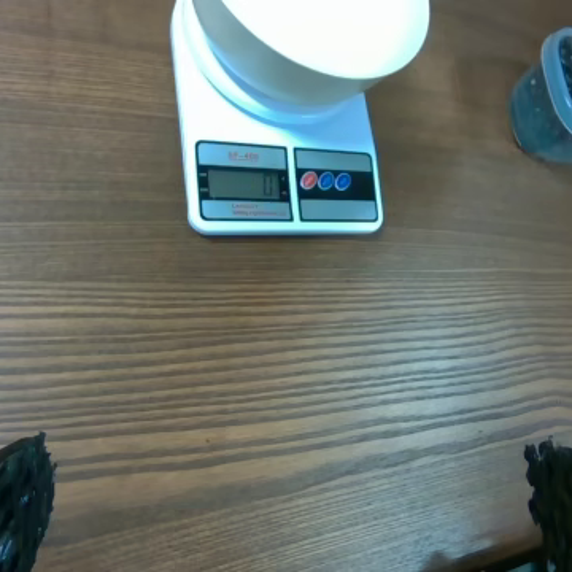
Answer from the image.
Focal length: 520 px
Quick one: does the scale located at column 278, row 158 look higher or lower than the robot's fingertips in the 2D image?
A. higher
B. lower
A
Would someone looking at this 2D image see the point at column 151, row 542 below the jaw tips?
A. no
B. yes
B
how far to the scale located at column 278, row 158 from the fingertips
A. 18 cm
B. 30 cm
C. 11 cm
B
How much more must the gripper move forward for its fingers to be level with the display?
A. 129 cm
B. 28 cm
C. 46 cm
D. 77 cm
B
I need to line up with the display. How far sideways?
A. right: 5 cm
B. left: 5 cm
B
